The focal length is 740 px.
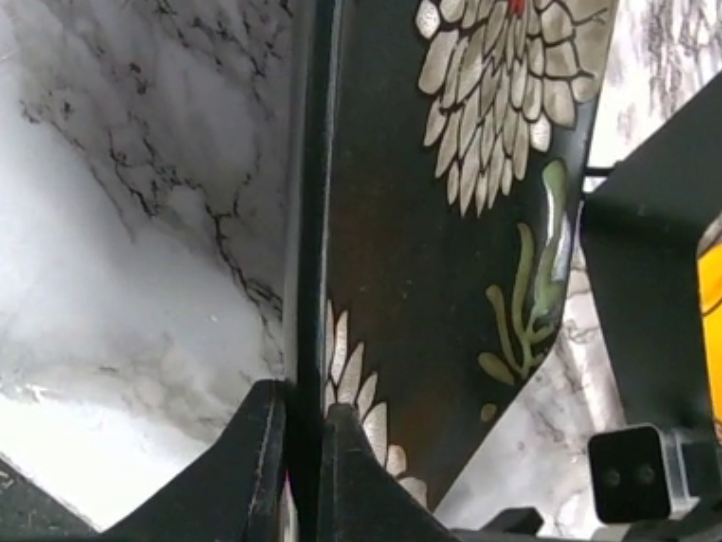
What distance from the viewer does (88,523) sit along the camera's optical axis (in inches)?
9.17

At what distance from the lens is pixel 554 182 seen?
0.852 feet

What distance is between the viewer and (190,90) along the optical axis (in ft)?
0.700

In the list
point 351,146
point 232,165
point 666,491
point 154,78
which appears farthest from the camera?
point 666,491

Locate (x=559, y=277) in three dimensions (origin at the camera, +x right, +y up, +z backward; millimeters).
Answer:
(74, -3, -279)

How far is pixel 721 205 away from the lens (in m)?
0.254

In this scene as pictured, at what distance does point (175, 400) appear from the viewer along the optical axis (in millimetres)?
239

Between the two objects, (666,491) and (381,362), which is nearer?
(381,362)

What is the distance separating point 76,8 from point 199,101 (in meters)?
0.040

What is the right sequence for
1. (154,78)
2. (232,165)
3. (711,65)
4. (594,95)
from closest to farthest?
1. (154,78)
2. (232,165)
3. (594,95)
4. (711,65)

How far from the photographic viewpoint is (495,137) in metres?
0.217

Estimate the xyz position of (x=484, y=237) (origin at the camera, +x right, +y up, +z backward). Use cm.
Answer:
(3.7, 1.0, -22.7)

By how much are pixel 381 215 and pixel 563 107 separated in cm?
11.4

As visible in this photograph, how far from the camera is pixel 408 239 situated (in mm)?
180

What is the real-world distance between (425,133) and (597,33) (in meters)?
0.107

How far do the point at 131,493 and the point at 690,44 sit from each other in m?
0.304

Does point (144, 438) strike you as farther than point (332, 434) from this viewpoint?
Yes

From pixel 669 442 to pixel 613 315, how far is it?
0.058 meters

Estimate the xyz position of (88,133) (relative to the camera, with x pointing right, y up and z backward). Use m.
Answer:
(-0.073, 0.037, -0.200)

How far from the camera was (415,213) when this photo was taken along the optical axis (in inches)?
7.11

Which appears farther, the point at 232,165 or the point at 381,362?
the point at 232,165

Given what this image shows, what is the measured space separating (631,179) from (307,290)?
0.205 m

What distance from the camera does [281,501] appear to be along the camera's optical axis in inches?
3.52
